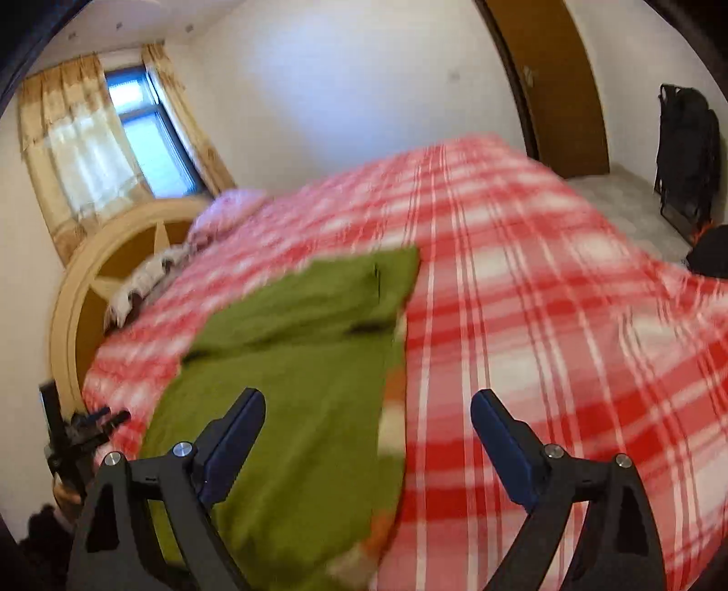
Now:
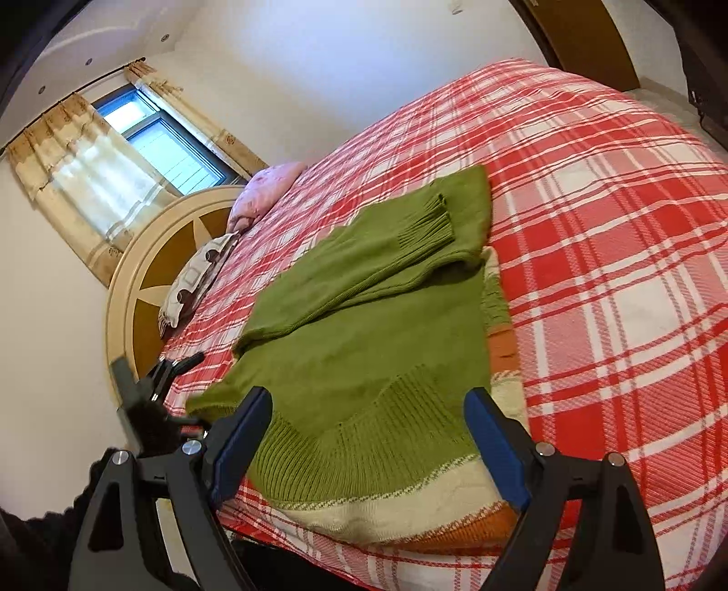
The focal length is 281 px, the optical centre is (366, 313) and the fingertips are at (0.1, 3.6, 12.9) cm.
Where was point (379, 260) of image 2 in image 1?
[317, 309]
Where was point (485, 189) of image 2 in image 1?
[413, 266]
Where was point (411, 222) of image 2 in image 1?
[349, 283]
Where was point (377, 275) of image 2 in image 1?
[312, 321]
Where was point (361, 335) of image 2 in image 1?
[291, 367]
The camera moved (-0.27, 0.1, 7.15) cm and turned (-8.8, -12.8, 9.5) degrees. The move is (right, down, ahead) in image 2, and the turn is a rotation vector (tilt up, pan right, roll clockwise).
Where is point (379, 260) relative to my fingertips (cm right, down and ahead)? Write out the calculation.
Match in image 1: (317, 309)
Lens distortion: small
Without the rotation = (317, 309) rotated by (8.8, 12.8, -9.5) degrees = (376, 269)
Parallax in y = 269 − 260 = 9 px, too small to triangulate
Estimated depth ≈ 31.9 cm
Right of the camera = (x − centre x) × depth ÷ focal length = (379 − 366) × 31.9 ÷ 281 = 1.5 cm
Down from the camera = (y − centre y) × depth ÷ focal length = (260 − 313) × 31.9 ÷ 281 = -6.0 cm
Offset = (right, down, depth) − fingertips = (1.5, -6.0, 31.9) − (0.1, 3.6, 12.9) = (1.4, -9.6, 19.0) cm
Would closing now pinch that exact spot? no
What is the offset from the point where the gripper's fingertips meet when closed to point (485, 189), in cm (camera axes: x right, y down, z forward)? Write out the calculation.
Match in image 1: (413, 266)
Lens distortion: too large to triangulate
Estimated depth ≈ 27.2 cm
Right of the camera ≈ 13.3 cm
Down from the camera ≈ -13.9 cm
Offset = (right, down, depth) − fingertips = (13.3, -13.9, 27.2) − (0.1, 3.6, 12.9) = (13.2, -17.5, 14.3) cm
Would closing now pinch that exact spot? no
